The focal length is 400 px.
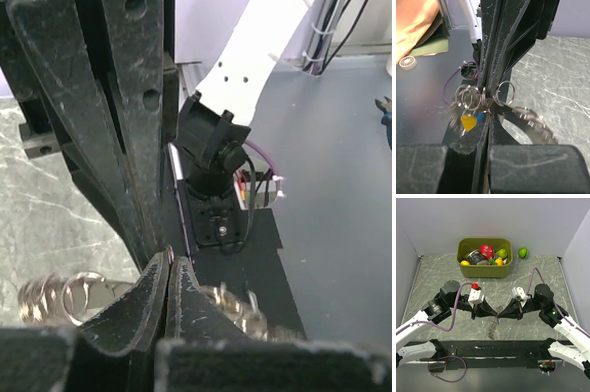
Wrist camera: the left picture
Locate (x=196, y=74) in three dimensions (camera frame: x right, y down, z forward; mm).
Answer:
(1, -221, 746)

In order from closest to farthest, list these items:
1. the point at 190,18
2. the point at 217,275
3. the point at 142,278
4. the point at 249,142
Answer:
the point at 142,278 → the point at 217,275 → the point at 249,142 → the point at 190,18

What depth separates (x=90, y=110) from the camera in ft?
0.48

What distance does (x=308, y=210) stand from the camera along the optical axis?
574mm

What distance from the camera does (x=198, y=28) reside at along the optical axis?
28.07 inches

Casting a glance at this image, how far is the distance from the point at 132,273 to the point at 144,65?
390 mm

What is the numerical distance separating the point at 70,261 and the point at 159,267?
413mm

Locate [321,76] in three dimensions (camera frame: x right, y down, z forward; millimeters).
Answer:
(235, -223, 766)

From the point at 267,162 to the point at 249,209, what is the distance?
99 mm

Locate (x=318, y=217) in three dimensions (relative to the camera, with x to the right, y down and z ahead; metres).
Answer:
(0.173, 0.030, 0.568)

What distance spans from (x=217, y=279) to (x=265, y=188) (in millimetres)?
161

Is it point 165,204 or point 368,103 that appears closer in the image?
point 165,204

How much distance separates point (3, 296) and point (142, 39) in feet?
1.42

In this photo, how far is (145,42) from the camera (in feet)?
0.47

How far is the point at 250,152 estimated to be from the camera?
0.64 m

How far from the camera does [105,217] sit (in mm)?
195

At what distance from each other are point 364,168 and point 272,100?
0.20 meters

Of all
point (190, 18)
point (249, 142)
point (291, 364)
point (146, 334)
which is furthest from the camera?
point (190, 18)

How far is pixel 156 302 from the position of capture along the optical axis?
0.10 m

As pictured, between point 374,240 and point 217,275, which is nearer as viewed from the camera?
point 217,275

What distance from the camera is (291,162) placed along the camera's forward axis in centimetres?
62.8

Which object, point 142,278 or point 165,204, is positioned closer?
point 142,278

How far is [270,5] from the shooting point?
42.4cm
